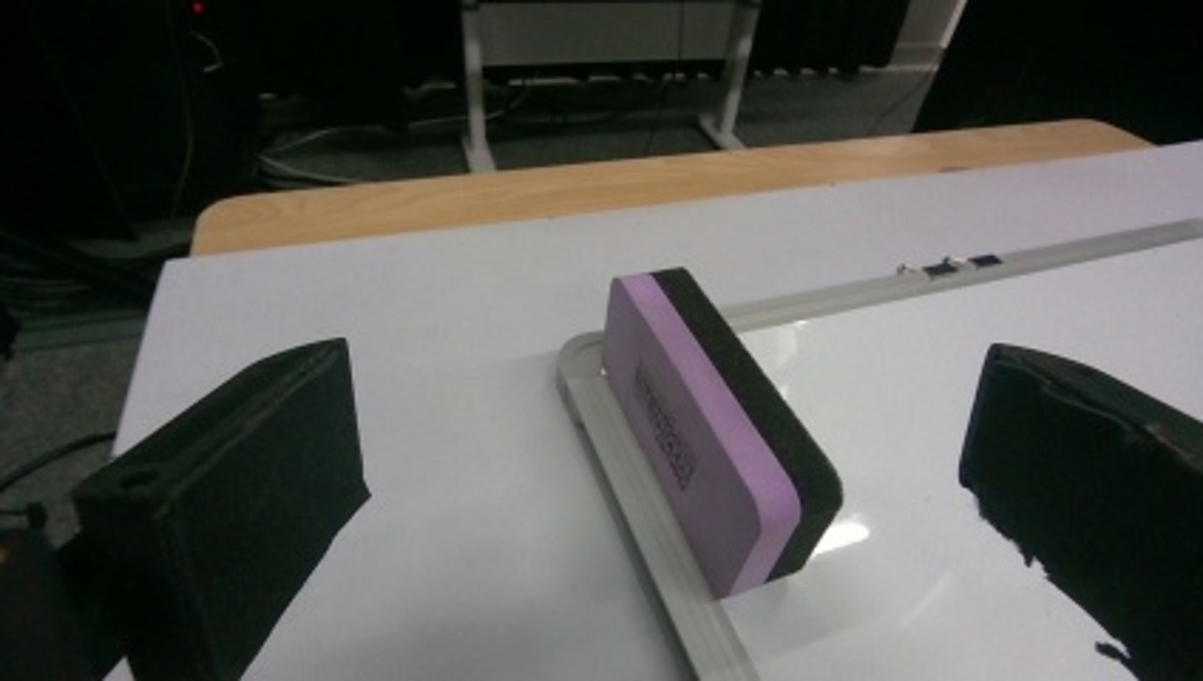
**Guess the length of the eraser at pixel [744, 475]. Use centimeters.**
10.9 cm.

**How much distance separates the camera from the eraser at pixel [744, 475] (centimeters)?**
16.3 cm.

